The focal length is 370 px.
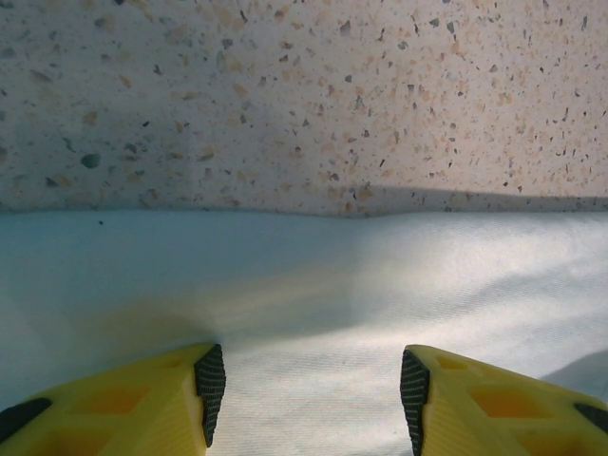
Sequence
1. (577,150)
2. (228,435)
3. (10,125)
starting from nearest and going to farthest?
(10,125), (228,435), (577,150)

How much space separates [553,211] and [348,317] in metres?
0.101

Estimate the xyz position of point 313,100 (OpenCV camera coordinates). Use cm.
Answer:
(0.3, -3.3, 9.6)

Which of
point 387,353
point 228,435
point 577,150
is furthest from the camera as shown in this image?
point 577,150

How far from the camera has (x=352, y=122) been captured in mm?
101

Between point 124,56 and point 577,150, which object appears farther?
point 577,150

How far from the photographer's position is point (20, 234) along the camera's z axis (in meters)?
0.072

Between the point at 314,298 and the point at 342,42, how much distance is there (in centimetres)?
6.9

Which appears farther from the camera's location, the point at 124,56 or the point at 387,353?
the point at 387,353

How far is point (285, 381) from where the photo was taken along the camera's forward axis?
0.102 m

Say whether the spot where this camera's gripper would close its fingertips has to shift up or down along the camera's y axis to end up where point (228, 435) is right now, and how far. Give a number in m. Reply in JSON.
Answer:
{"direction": "down", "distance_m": 0.021}

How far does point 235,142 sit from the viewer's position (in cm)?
8.8

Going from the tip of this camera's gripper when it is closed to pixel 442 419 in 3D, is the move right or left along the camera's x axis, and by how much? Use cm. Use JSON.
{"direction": "right", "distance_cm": 2.4}

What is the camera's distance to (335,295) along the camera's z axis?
0.348 ft

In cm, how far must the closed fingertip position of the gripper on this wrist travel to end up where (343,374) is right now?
2.3

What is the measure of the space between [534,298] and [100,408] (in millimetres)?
153

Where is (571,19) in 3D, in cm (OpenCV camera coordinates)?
(9.9, -7.7, 13.6)

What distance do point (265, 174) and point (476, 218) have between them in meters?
0.078

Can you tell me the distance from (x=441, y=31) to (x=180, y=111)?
0.269 ft

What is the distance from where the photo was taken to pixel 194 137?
3.31 inches

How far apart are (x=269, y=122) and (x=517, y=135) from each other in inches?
3.73

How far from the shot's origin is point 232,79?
86 millimetres

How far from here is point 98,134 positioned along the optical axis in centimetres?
7.6

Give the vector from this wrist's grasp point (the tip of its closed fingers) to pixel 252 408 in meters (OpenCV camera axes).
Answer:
(-0.015, 0.014, 0.006)

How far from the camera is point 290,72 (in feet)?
0.301

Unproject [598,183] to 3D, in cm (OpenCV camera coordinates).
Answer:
(12.8, -1.9, 15.8)

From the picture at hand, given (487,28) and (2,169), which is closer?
(2,169)
